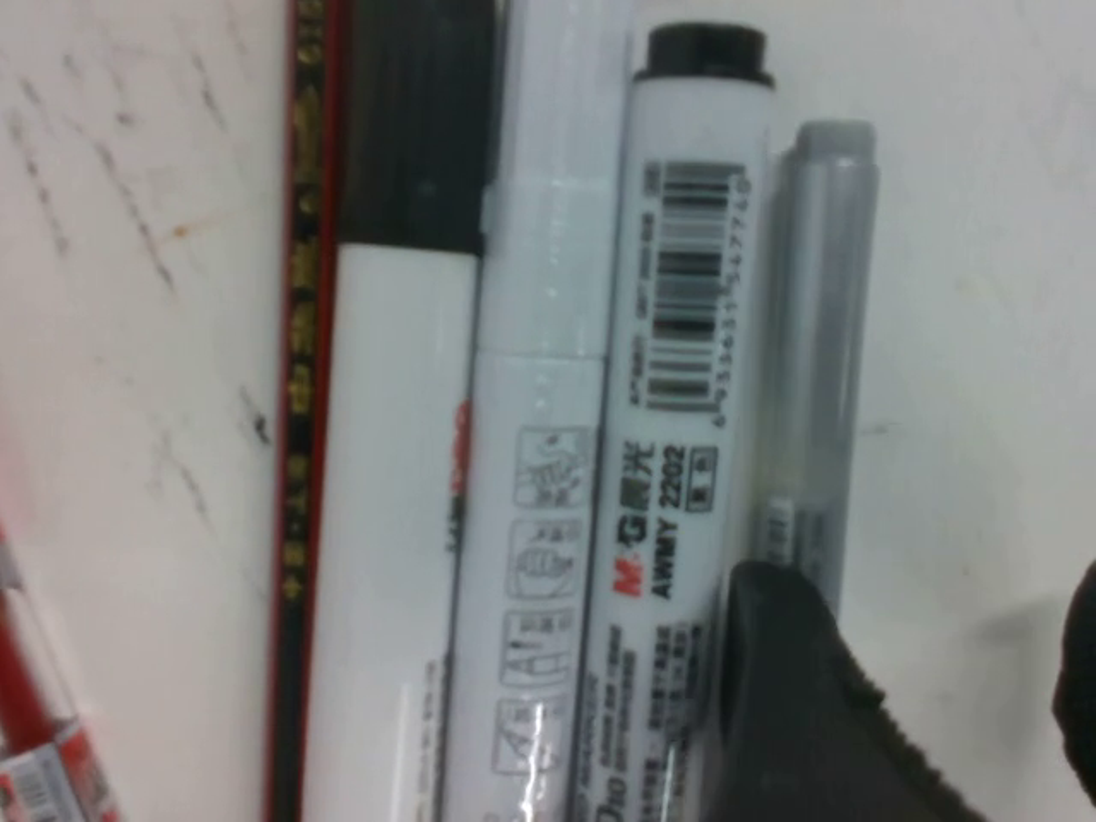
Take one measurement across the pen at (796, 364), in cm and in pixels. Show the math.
True size ≈ 1.1 cm
Endpoints: (762, 361), (861, 370)
Apparent size = √((861 - 762)² + (370 - 361)²) = 99 px
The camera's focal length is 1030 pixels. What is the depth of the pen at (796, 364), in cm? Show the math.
Distance from the camera = focal length × true size / apparent size = 1030 × 1.1 / 99 = 11.4 cm
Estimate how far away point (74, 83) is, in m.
0.12
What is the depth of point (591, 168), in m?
0.10
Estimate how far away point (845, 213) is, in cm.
11.2
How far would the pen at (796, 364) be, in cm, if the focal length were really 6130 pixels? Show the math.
Distance from the camera = focal length × true size / apparent size = 6130 × 1.1 / 99 = 68.1 cm
